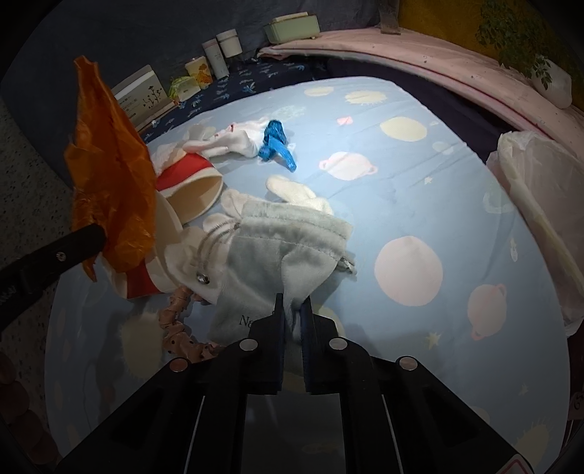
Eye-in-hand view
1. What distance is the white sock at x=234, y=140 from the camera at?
Depth: 20.8 cm.
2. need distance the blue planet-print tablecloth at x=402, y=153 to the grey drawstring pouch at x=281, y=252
I'd say 15.7 cm.
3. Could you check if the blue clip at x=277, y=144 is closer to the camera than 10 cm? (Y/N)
N
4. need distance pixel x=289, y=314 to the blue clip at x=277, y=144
I'd say 15.9 cm.
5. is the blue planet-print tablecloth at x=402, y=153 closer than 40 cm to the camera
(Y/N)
Y
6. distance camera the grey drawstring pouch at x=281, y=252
About 12.6 cm from the camera.
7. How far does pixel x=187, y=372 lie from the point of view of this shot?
Looks like 6.1 cm.
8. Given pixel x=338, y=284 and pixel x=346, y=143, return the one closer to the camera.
Pixel x=338, y=284 is closer.
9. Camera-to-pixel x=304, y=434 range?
Approximately 9.3 cm.
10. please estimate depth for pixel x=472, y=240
Approximately 12.7 cm.
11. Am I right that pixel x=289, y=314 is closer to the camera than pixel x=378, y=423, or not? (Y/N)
N
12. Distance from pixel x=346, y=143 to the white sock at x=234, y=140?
roughly 11.5 cm
